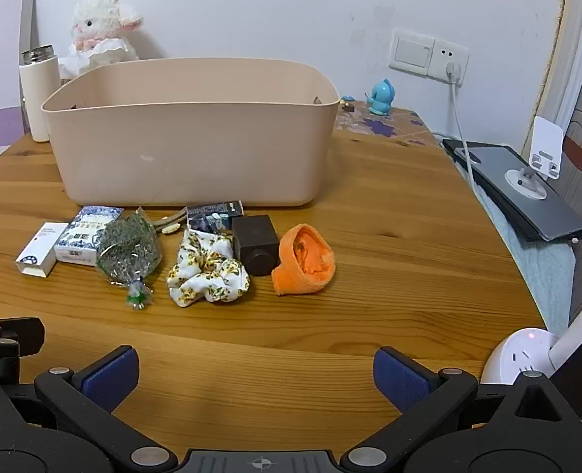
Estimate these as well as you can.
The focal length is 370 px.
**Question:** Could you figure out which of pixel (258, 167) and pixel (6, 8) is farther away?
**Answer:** pixel (6, 8)

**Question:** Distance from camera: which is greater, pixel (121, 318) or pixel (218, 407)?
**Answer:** pixel (121, 318)

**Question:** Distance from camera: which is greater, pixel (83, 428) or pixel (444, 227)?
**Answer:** pixel (444, 227)

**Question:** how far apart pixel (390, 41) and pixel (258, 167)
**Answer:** 52.9 cm

